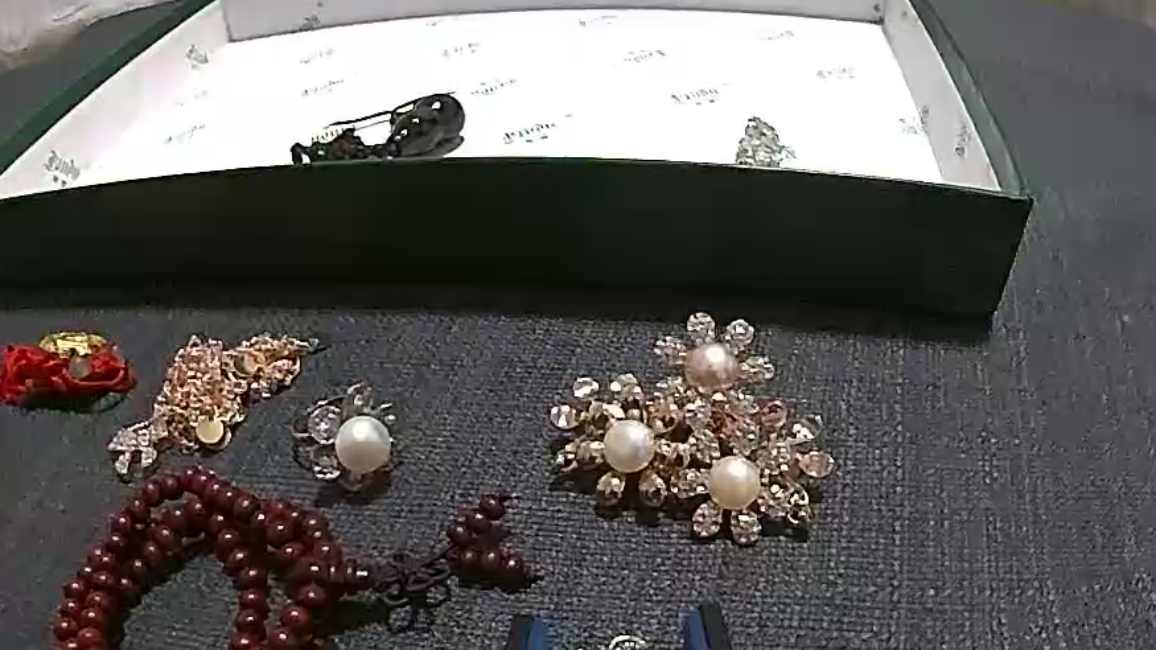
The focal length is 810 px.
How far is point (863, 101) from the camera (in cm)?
25.3
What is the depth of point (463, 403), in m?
0.167
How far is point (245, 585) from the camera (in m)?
0.134
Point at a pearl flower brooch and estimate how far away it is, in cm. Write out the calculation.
Position in the image: (720, 451)
Edge pixels: (601, 504), (786, 401)
Size in the image = √((786 - 601)² + (504 - 401)²) = 212 px
Actual size ≈ 3.9 cm
Distance from the camera = focal length · actual size / size in the image = 810 · 3.9 / 212 = 14.9 cm
